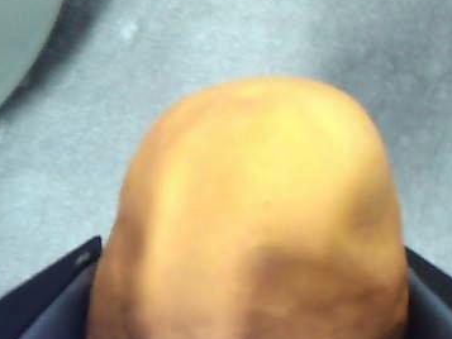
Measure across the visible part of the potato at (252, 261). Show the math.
True size ~ 5.6 cm
Edges: (99, 261), (405, 261)
Apparent size = 405 - 99 = 306 px
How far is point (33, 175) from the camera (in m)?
0.27
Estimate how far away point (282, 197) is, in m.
0.09
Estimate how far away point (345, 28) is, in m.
0.26
